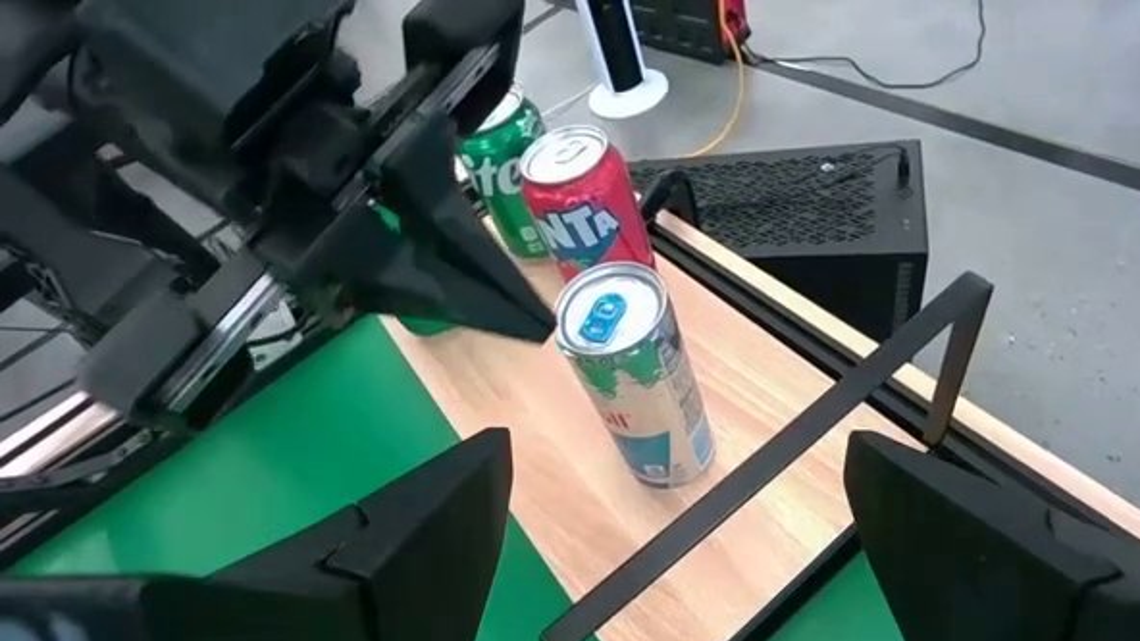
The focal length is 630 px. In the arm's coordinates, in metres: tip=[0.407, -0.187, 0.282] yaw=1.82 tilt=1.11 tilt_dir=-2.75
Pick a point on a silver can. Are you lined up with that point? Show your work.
Silver can: at (636, 376)
Spot straight below the gripper: below the picture
Gap right in the picture ≈ -0.037 m
Gap up in the picture ≈ 0.115 m
Picture right, in the arm's axes = (cos(yaw), sin(yaw)) = (cos(1.82), sin(1.82)) = (-0.247, 0.969)
Picture up, in the arm's axes = (-sin(yaw), cos(yaw)) = (-0.969, -0.247)
Move = gap right * picture right + gap up * picture up = -0.037 * (-0.247, 0.969) + 0.115 * (-0.969, -0.247) = (-0.102, -0.064) m
Goal = tip + move = (0.407, -0.187) + (-0.102, -0.064) = (0.305, -0.251) m
Length of the move = sqrt((-0.102)^2 + (-0.064)^2) = 0.120 m
Lined up (within 0.02 m)? 0.120 >= 0.02, so no
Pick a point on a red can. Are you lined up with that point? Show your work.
Red can: at (584, 193)
Spot straight below the gripper: below the picture
Gap right in the picture ≈ -0.062 m
Gap up in the picture ≈ 0.249 m
Picture right, in the arm's axes = (cos(yaw), sin(yaw)) = (cos(1.82), sin(1.82)) = (-0.247, 0.969)
Picture up, in the arm's axes = (-sin(yaw), cos(yaw)) = (-0.969, -0.247)
Move = gap right * picture right + gap up * picture up = -0.062 * (-0.247, 0.969) + 0.249 * (-0.969, -0.247) = (-0.226, -0.122) m
Goal = tip + move = (0.407, -0.187) + (-0.226, -0.122) = (0.181, -0.309) m
Length of the move = sqrt((-0.226)^2 + (-0.122)^2) = 0.257 m
Lined up (within 0.02 m)? 0.257 >= 0.02, so no
